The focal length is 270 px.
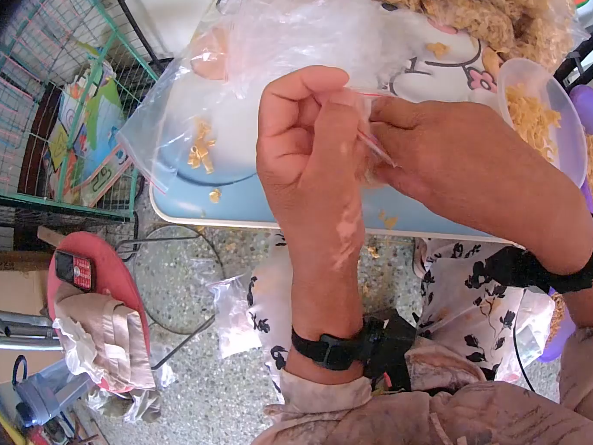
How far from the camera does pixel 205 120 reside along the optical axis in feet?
0.91

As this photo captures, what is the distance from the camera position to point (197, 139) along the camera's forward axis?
272mm

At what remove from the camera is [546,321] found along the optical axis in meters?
0.38

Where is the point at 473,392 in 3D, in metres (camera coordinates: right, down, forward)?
(0.187, 0.194, 0.204)

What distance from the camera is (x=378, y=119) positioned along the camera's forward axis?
0.17 metres

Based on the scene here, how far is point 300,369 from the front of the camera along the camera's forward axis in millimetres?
220

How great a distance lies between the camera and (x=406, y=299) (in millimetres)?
775

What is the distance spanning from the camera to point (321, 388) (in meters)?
0.21

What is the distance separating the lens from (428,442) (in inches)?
5.44

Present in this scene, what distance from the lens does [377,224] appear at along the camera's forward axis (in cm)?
27.6

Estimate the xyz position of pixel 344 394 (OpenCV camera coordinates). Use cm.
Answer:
(3.9, 16.7, 21.7)
